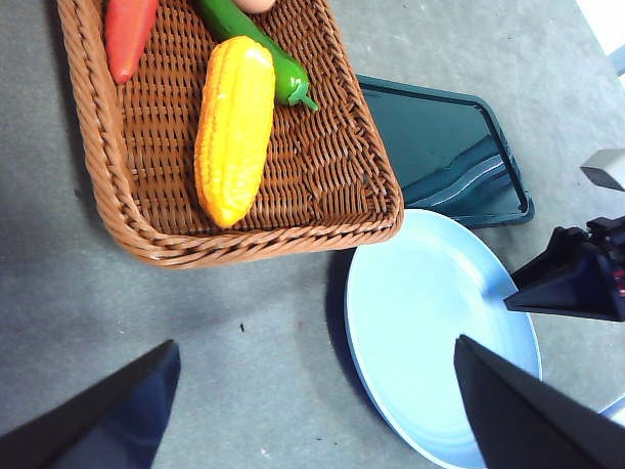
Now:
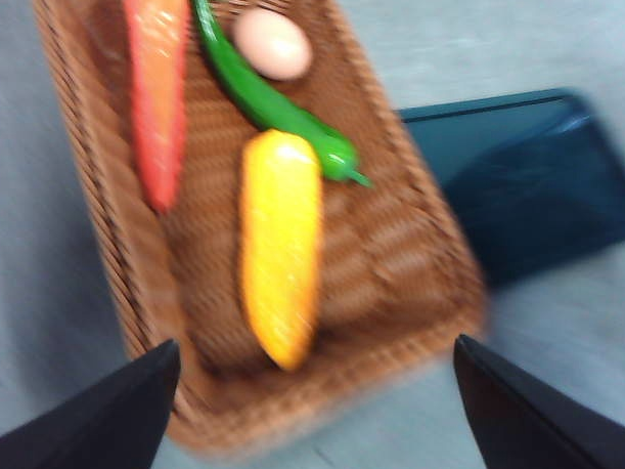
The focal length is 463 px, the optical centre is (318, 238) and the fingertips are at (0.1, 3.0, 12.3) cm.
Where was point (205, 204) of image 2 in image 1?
[165, 94]
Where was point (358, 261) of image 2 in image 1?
[296, 177]
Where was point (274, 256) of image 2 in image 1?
[233, 134]
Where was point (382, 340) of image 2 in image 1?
[318, 226]
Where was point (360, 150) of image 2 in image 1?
[314, 82]
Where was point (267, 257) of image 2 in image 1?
[226, 134]
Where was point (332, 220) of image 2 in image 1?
[279, 139]
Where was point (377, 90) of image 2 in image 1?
[335, 35]
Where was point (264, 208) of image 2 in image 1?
[228, 94]
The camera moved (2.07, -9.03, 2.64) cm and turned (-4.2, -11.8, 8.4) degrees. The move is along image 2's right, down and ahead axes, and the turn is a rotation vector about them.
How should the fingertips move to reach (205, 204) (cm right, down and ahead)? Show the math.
Same point in image 1: (165, 94)
Lens distortion: small
Corrected for the turn = (165, 94) rotated by (4.2, 11.8, -8.4) degrees = (242, 81)
Disparity in y = 81 - 204 = -123 px
Pixels from centre = 81 - 238 = -157 px
Depth = (focal length × move down - pixels from centre × move ahead) / disparity = (463 × (-9.03) - (-157) × 2.64) / (-123) = (-4180.89 - (-414.48)) / (-123) = -3766.41 / (-123) = 30.6 cm
Right of the camera = (x - centre x) × depth / focal length = (205 - 318) × 30.6 / 463 = -7.5 cm
Down from the camera = (y - centre y) × depth / focal length = (204 - 238) × 30.6 / 463 = -2.2 cm
Offset = (right, down, depth) - fingertips = (-7.5, -2.2, 30.6) - (0.1, 3.0, 12.3) = (-7.6, -5.2, 18.3) cm
Would the fingertips close on that exact spot? no
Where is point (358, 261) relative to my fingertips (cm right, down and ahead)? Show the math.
Same point in image 1: (296, 177)
Lens distortion: small
Corrected for the turn = (296, 177) rotated by (4.2, 11.8, -8.4) degrees = (381, 138)
Disparity in y = 138 - 261 = -123 px
Pixels from centre = 138 - 238 = -100 px
Depth = (focal length × move down - pixels from centre × move ahead) / disparity = (463 × (-9.03) - (-100) × 2.64) / (-123) = (-4180.89 - (-264)) / (-123) = -3916.89 / (-123) = 31.8 cm
Right of the camera = (x - centre x) × depth / focal length = (358 - 318) × 31.8 / 463 = 2.7 cm
Down from the camera = (y - centre y) × depth / focal length = (261 - 238) × 31.8 / 463 = 1.6 cm
Offset = (right, down, depth) - fingertips = (2.7, 1.6, 31.8) - (0.1, 3.0, 12.3) = (2.6, -1.4, 19.5) cm
Would the fingertips close on that exact spot? no
